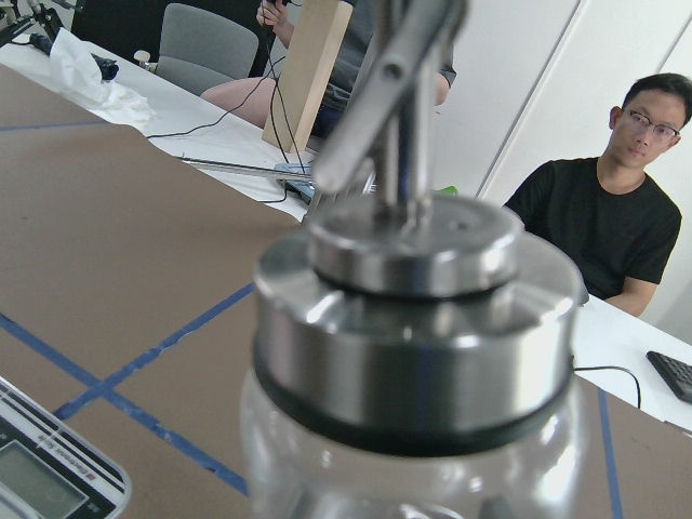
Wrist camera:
which is nearer, the point at (519, 85) or the point at (303, 420) the point at (303, 420)
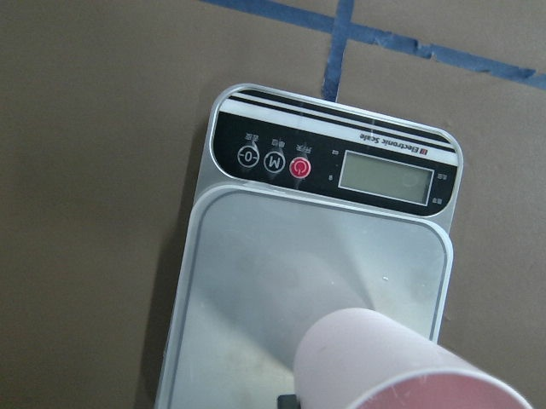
which is nearer, the point at (502, 293) or the point at (148, 26) the point at (148, 26)
